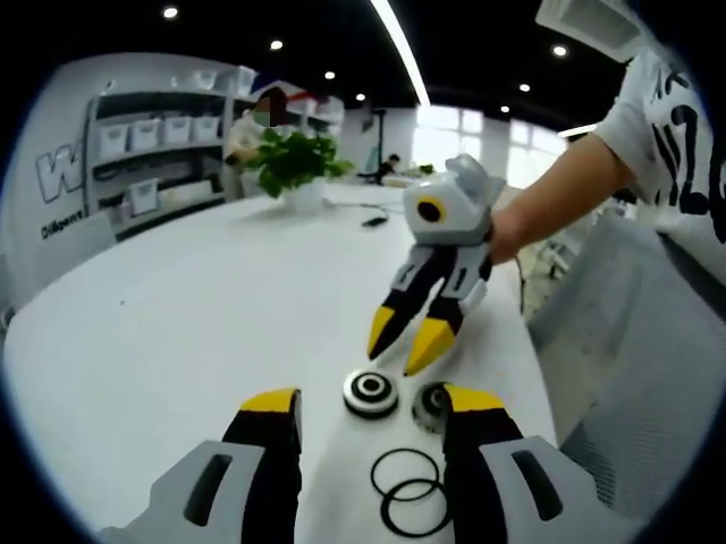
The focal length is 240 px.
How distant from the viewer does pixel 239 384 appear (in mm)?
176

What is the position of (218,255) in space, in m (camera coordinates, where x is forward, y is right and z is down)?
(0.438, -0.314, -0.049)

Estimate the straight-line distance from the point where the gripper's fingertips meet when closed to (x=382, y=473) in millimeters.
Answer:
70

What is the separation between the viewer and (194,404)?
14.5 centimetres

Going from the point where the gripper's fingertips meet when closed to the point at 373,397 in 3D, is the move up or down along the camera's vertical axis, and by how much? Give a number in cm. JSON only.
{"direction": "down", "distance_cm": 2.8}

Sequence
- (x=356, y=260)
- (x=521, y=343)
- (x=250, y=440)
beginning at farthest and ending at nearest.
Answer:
(x=356, y=260), (x=521, y=343), (x=250, y=440)

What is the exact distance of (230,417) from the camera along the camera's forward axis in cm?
14.4

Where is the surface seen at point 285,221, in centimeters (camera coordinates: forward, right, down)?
(69.2, -25.0, -17.4)

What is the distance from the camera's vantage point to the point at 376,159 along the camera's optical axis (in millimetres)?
1955

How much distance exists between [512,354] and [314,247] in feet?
1.32

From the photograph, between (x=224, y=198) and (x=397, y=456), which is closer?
(x=397, y=456)

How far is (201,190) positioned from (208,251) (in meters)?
2.21

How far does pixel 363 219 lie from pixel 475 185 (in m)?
0.56

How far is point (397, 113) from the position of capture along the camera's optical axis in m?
4.33

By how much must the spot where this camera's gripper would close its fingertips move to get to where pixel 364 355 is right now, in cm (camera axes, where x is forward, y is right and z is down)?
(10.9, -0.6, 1.5)

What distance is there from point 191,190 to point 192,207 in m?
0.20

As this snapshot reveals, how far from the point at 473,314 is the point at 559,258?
160.5cm

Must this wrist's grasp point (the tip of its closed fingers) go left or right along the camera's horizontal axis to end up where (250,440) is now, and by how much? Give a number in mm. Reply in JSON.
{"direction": "left", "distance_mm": 43}

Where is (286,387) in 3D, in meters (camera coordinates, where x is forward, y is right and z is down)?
(0.183, -0.069, 0.092)

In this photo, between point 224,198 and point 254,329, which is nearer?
point 254,329

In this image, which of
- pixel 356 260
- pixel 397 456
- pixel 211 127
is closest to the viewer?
pixel 397 456

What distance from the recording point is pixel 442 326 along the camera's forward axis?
173 mm

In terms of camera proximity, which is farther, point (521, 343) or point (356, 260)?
point (356, 260)

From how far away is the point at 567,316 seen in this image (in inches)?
8.91

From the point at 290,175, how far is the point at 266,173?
0.292ft

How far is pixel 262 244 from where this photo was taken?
0.50 m

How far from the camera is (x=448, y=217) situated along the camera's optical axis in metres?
0.20
